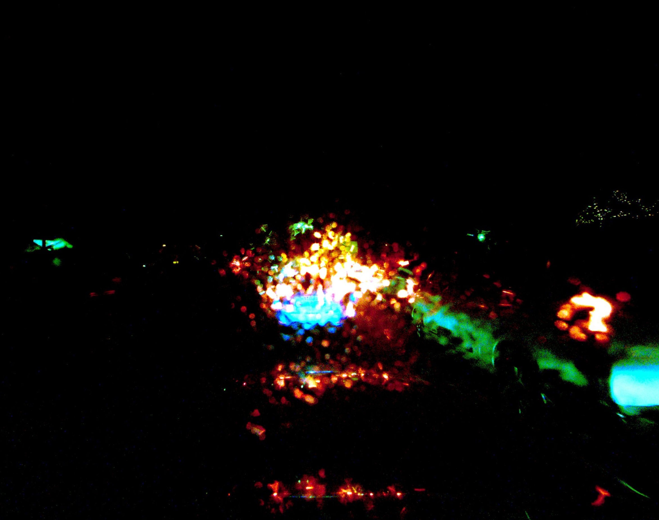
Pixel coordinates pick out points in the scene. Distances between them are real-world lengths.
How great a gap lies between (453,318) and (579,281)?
1.95 metres

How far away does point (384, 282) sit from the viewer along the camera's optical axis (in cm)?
986

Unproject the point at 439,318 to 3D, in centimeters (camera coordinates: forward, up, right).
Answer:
(447, -94, 179)

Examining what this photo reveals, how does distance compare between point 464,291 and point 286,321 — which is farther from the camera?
point 286,321

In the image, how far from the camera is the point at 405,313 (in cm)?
939

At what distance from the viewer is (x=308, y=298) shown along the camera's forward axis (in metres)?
5.69

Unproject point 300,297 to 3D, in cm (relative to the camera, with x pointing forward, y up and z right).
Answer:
(569, -78, -60)

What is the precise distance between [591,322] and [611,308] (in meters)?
0.17

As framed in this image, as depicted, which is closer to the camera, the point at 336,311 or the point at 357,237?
the point at 336,311

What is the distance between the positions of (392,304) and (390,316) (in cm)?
147

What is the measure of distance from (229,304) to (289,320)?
22.5 ft

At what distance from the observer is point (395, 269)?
32.4 ft

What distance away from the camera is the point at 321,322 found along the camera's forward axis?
5.57 metres

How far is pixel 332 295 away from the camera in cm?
574

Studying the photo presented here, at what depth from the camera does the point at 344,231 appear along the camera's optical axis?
4998 centimetres

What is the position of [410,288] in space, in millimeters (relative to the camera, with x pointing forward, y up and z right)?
(9777, -1018, 2895)

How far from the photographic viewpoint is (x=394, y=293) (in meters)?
9.74

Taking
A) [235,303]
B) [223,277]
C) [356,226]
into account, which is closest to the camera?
[235,303]

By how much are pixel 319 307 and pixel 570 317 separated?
163 inches

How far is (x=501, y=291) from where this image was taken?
116 inches

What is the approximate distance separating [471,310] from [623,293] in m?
1.54

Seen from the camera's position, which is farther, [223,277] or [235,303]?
[223,277]

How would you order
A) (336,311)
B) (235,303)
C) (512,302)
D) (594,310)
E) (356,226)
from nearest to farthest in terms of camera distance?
(594,310), (512,302), (336,311), (235,303), (356,226)
